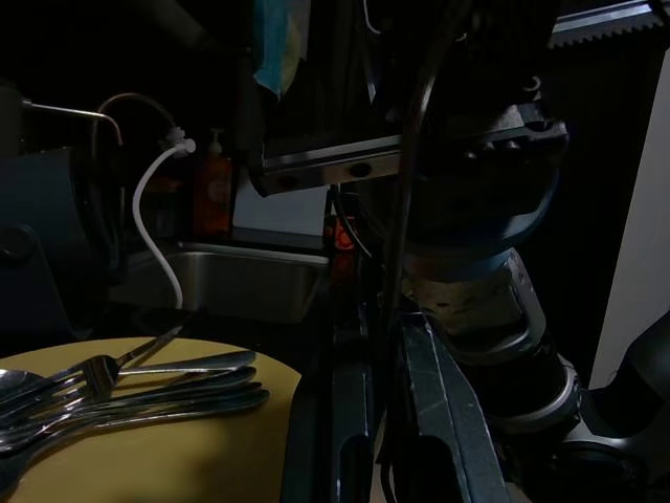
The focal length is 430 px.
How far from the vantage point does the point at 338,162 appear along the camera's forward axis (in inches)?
4.31

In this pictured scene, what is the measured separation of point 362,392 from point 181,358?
283 millimetres

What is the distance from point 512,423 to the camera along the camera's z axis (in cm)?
25.5

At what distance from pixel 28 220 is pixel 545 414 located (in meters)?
0.42

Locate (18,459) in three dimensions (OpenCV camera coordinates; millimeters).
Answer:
(-149, 99, 195)

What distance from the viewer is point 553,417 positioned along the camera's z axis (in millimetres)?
248

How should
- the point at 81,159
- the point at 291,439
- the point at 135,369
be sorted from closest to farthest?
the point at 291,439 → the point at 135,369 → the point at 81,159

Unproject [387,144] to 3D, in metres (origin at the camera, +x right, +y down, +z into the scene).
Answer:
(0.013, -0.027, 0.111)

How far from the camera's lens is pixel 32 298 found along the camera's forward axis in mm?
355

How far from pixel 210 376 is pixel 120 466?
8.1 cm

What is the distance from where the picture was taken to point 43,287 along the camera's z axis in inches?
14.04

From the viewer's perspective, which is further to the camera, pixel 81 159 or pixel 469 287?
pixel 81 159

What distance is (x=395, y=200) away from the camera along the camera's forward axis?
86 mm

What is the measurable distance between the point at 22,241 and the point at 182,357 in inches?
6.77

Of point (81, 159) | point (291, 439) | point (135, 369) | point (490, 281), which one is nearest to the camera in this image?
point (291, 439)

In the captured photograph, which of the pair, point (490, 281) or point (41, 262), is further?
point (41, 262)

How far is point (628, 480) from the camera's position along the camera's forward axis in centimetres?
24.3

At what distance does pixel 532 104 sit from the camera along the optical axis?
123 mm

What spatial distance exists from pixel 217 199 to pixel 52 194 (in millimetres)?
501

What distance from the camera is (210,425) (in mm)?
249

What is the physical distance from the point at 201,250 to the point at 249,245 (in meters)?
0.10

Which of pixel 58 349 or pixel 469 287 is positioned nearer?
pixel 469 287

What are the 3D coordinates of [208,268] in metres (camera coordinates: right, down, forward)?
(-0.257, 0.042, 0.835)
